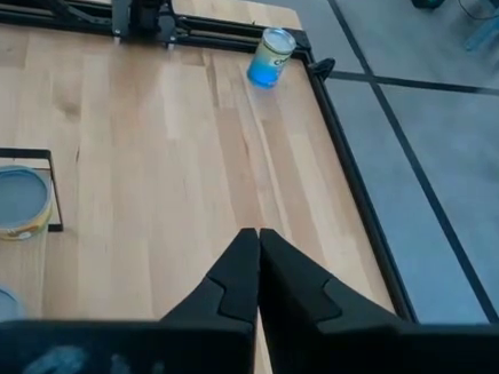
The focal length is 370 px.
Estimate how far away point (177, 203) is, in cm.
58.3
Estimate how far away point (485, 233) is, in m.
2.04
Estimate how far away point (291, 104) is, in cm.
77.7
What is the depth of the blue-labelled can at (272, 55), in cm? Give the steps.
Actual size ≈ 11.5 cm
Edges: (260, 86), (283, 30)
Size in pixels = √((283 - 260)² + (86 - 30)²) = 61 px
Distance from the camera = focal length · actual size / size in pixels = 370 · 11.5 / 61 = 69.8 cm
